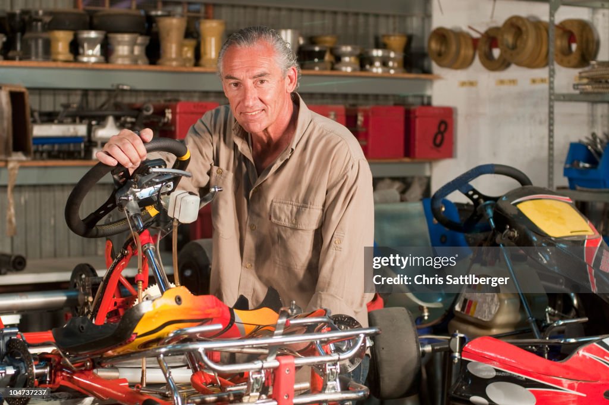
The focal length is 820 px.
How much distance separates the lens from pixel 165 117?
4660 mm

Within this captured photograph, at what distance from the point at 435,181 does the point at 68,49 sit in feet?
8.80

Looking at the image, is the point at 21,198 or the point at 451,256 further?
the point at 21,198

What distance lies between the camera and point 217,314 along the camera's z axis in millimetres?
1573

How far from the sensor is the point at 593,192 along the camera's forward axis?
12.7 ft

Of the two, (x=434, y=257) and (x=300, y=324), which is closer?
(x=300, y=324)

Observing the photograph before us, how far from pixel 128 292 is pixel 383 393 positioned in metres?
1.20

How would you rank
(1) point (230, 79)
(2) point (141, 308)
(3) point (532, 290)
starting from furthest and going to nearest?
(3) point (532, 290), (1) point (230, 79), (2) point (141, 308)

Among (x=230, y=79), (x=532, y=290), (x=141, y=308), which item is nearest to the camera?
(x=141, y=308)

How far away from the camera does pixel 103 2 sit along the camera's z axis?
194 inches

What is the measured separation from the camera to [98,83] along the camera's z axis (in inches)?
184

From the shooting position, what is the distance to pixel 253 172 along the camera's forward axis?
7.57 feet

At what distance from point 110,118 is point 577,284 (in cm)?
270

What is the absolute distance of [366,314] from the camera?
2250 mm

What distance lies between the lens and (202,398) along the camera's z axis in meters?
1.54

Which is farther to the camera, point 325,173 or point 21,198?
point 21,198

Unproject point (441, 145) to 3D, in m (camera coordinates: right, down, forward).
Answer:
(0.95, -0.39, 5.65)

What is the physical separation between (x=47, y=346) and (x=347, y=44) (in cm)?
412

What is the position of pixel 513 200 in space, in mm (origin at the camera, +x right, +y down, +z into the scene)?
(774, -8, 3027)

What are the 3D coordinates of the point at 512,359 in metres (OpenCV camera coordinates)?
(0.55, 0.41, 2.16)

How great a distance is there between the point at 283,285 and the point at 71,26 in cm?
282

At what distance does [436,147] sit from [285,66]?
11.8 feet

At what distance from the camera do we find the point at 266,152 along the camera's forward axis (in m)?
2.31
